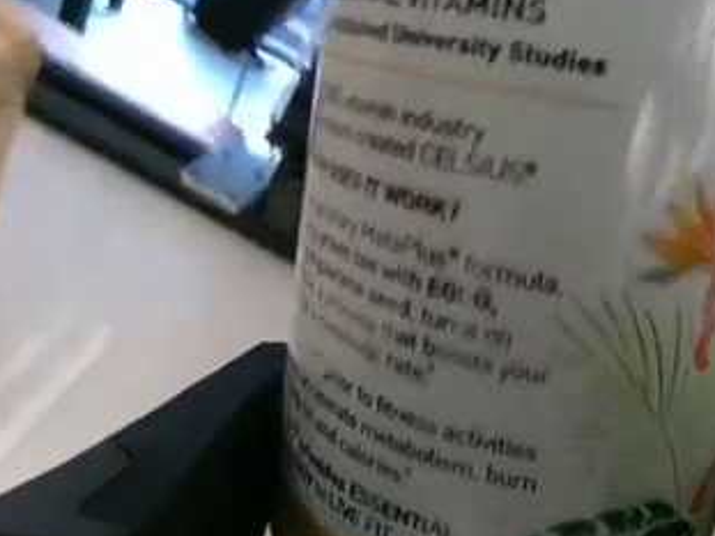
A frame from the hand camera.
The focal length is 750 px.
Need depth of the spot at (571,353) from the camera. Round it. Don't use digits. three inches
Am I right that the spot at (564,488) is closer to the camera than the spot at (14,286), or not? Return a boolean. true
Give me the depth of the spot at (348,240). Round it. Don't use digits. three inches
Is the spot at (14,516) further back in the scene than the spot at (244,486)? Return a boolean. false
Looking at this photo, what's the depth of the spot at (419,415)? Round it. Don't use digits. three inches
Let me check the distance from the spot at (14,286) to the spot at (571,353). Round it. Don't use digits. seventeen inches
